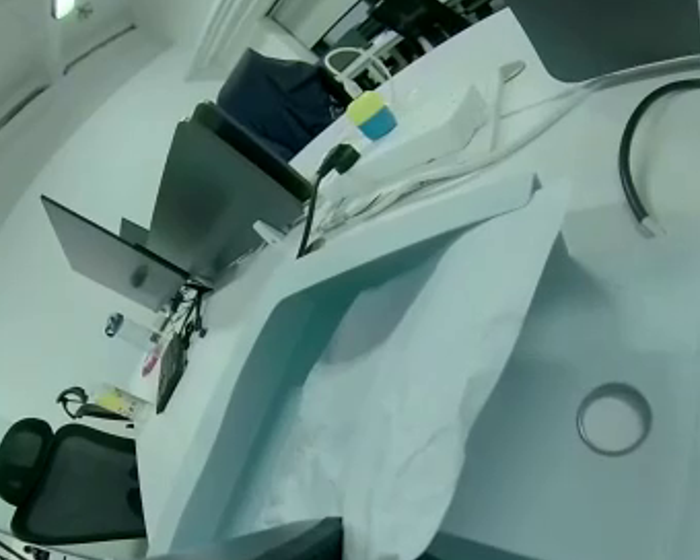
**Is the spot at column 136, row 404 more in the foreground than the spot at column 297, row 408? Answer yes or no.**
No

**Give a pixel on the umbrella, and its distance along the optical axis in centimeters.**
Not in this picture

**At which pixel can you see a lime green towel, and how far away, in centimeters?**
No lime green towel in this image

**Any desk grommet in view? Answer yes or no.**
Yes

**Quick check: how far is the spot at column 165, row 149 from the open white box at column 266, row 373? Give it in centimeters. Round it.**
Approx. 359 cm

